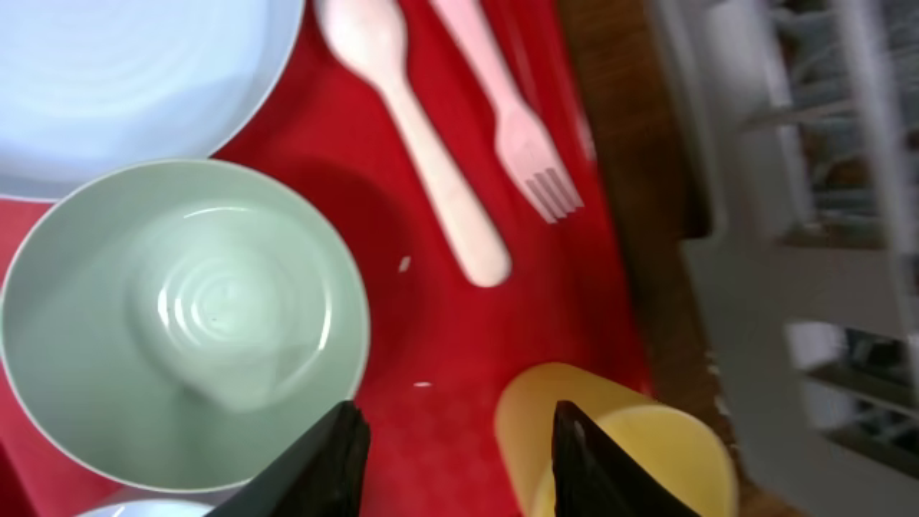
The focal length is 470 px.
Which is it in the photo: is the white fork at x=524, y=148 up or down from the green-white bowl at x=187, y=320?
Up
If you had to move the green-white bowl at x=187, y=320 by hand to line it up with the gripper, which sideways direction in the image would you move it?
Right
Which horizontal way, in image terms, does the white spoon at x=362, y=23 need to be moved to align with the gripper?
Right
Is the tool center point of the end effector to the right of the white fork at x=524, y=148? Reply YES or NO.
NO
If the green-white bowl at x=187, y=320 were slid to the white spoon at x=362, y=23, which way would it move in the image, down or up?
Up
